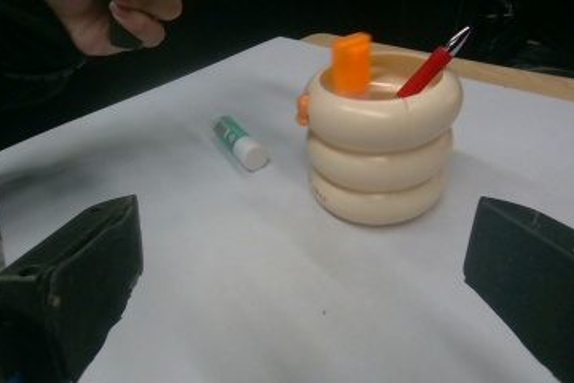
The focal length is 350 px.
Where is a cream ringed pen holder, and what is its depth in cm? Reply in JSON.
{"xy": [378, 141], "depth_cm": 20.2}
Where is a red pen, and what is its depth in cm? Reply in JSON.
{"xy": [442, 55], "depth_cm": 20.9}
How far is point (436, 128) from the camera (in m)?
0.202
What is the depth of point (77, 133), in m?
0.460
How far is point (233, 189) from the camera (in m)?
0.318
